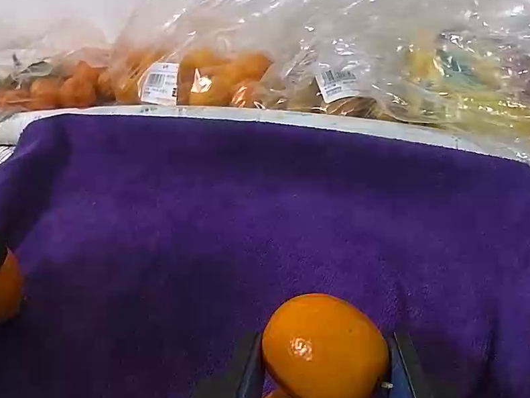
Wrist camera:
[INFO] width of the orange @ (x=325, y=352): 3 centimeters.
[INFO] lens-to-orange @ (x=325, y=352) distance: 10 centimeters.
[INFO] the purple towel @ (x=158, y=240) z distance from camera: 21 centimeters.
